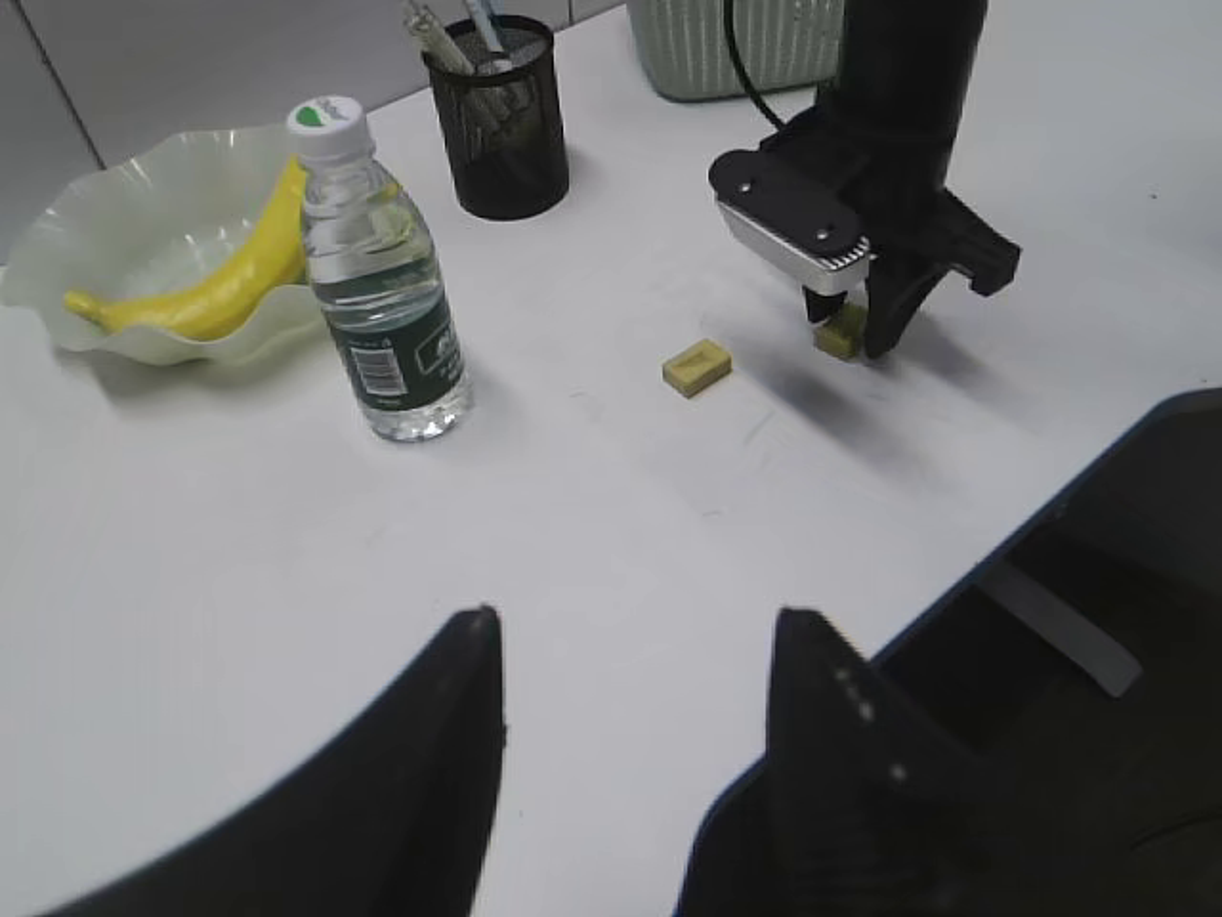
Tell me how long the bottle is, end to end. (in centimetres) Physically, the bottle is about 17.0 cm in length.
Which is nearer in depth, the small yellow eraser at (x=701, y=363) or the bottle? In this photo, of the small yellow eraser at (x=701, y=363) and the bottle, the one closer to the camera is the bottle.
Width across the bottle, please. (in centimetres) The span of the bottle from edge to edge is 5.7 cm.
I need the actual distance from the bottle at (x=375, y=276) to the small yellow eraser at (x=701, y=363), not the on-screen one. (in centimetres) Measured point to point, the bottle at (x=375, y=276) and the small yellow eraser at (x=701, y=363) are 17.4 cm apart.
